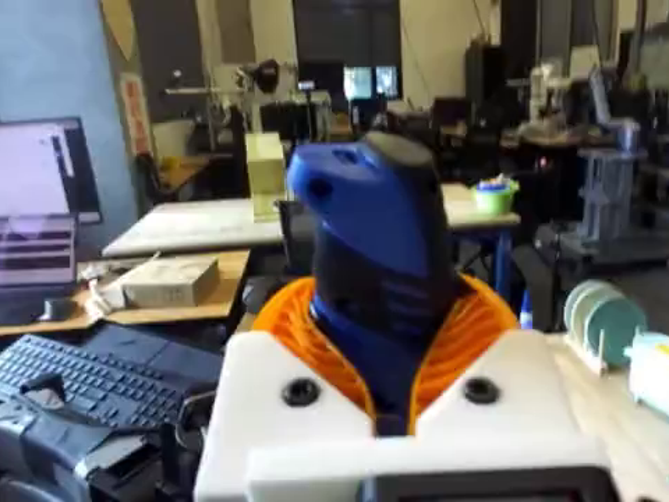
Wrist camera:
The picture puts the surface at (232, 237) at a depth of 2.27 meters.
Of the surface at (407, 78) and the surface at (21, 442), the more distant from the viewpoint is the surface at (407, 78).
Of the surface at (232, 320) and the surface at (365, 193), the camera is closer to the surface at (365, 193).
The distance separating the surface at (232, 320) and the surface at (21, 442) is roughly 0.98 meters.
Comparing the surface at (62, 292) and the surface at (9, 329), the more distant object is the surface at (62, 292).
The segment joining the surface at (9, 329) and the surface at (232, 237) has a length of 0.95 meters.
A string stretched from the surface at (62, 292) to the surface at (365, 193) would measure 1.83 meters.
